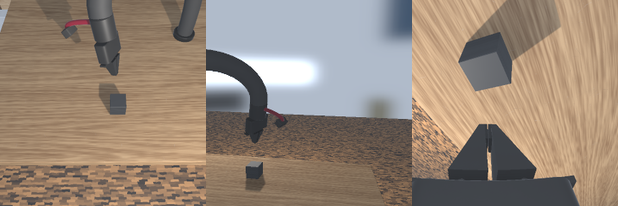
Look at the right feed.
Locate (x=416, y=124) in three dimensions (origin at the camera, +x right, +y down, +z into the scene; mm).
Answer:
(-842, 198, 1561)

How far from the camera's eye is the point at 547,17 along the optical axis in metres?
0.25

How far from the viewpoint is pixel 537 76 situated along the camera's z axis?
323mm

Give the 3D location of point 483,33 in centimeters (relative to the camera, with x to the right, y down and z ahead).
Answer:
(-4.2, -9.9, 26.8)

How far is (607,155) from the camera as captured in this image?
51.3 centimetres

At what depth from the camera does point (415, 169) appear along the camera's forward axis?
233.7cm

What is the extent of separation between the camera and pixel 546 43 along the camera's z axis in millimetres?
278

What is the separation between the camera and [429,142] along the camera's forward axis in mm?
1759

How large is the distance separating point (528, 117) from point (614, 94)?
0.580ft

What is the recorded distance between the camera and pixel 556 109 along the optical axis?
380 millimetres

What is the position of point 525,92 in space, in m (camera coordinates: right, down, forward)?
(0.019, -0.019, 0.349)

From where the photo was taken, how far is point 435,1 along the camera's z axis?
0.23 meters

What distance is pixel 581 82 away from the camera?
32.8cm
